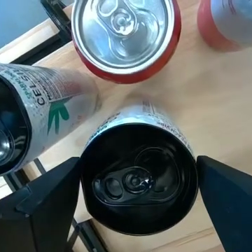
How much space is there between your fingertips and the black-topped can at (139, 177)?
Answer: About 6 mm straight-line.
